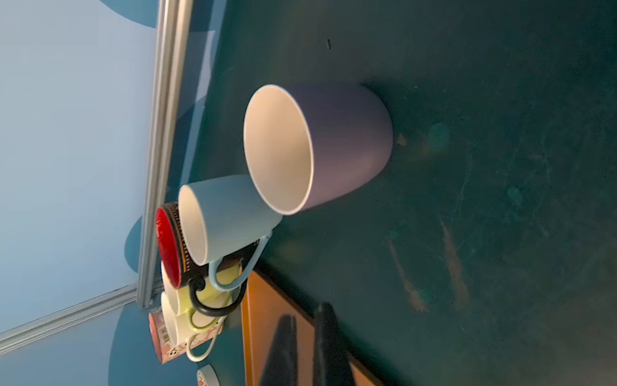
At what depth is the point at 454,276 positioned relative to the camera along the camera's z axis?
9.50 inches

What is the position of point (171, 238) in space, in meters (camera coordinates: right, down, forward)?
(-0.200, 0.058, 0.477)

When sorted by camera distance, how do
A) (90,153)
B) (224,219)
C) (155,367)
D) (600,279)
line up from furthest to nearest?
(155,367)
(90,153)
(224,219)
(600,279)

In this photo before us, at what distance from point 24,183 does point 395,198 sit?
1.823ft

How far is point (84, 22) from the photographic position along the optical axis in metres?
0.351

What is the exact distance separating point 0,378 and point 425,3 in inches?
42.35

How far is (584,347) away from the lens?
19.3 cm

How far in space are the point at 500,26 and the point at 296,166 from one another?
6.32 inches

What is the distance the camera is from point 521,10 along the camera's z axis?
0.550 ft

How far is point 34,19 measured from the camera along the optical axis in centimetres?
32.1

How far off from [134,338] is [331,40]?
3.055 ft

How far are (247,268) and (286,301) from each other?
63mm

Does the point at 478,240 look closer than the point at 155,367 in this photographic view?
Yes

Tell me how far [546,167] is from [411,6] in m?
0.122

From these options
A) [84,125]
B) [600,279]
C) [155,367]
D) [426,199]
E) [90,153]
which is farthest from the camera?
[155,367]

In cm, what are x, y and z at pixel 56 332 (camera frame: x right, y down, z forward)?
(-63.0, 31.7, 83.7)

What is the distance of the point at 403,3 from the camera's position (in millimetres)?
215

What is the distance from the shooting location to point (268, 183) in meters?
0.255

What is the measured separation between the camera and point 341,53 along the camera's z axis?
269 mm

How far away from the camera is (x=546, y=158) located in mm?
180

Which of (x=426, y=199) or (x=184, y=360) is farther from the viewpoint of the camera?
(x=184, y=360)

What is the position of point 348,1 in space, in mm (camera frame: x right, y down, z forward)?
(32, -146, 250)
